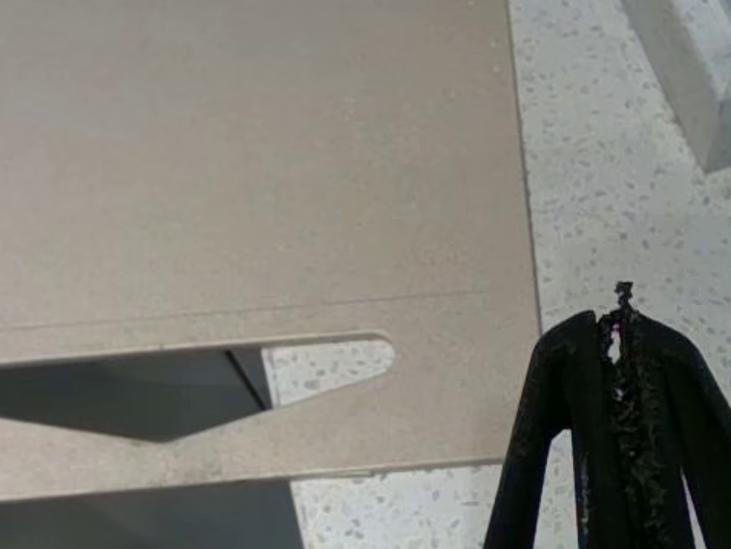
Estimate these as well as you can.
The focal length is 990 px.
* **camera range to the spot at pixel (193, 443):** 336 mm
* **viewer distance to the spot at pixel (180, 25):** 435 mm
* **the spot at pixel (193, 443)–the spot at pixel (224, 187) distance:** 104 mm
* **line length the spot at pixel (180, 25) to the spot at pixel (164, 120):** 48 mm
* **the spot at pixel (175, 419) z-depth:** 359 mm
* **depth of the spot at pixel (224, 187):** 391 mm
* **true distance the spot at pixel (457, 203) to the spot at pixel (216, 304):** 95 mm
